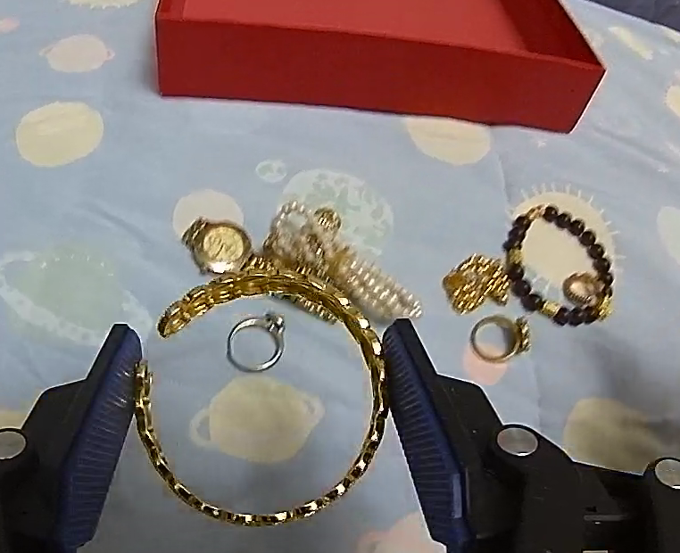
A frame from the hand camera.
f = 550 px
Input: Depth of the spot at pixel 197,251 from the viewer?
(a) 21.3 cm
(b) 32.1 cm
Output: a
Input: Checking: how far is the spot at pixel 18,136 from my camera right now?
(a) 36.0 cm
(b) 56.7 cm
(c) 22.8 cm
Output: c
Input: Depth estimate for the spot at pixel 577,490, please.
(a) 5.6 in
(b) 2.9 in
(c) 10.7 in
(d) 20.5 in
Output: b
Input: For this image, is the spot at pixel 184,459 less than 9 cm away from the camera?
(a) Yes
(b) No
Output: b
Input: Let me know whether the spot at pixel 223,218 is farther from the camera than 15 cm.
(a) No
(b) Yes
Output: b
